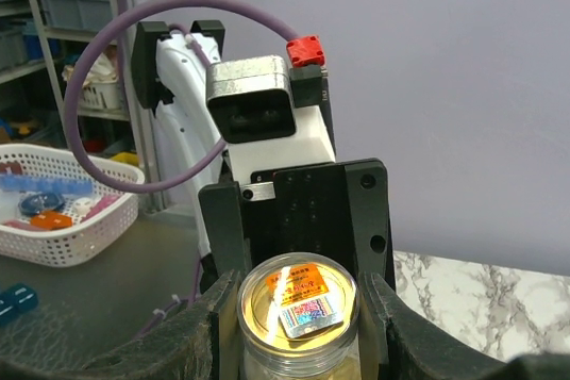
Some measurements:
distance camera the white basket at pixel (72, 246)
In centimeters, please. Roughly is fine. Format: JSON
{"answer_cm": 64}
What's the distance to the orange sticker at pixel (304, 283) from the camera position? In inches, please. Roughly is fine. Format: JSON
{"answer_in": 5}
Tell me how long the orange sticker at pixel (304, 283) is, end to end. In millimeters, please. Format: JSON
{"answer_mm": 18}
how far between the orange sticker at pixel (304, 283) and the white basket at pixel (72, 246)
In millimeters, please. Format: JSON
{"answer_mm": 629}
